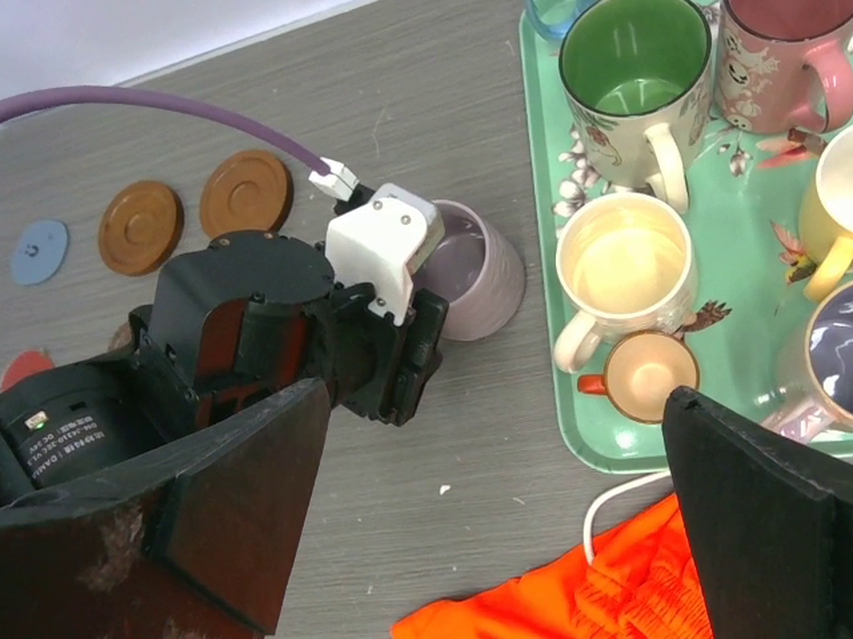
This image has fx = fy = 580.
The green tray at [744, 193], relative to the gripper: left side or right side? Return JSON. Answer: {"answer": "right"}
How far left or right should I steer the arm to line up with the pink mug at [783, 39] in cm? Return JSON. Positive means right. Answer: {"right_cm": 17.8}
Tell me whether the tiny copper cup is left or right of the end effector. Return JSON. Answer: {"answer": "right"}
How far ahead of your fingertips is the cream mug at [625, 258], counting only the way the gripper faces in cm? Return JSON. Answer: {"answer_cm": 26.1}
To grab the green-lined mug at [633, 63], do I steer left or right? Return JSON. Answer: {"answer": "right"}
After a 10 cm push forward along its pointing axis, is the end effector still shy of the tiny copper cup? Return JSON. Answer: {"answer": true}
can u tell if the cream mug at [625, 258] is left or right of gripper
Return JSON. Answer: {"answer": "right"}
